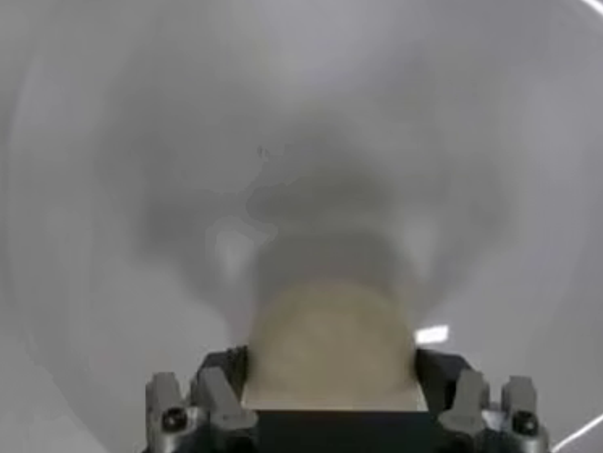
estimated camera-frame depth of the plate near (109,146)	24.8 cm
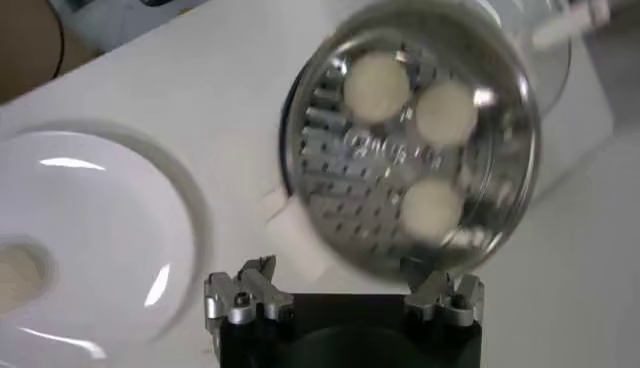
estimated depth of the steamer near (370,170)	40.7 cm
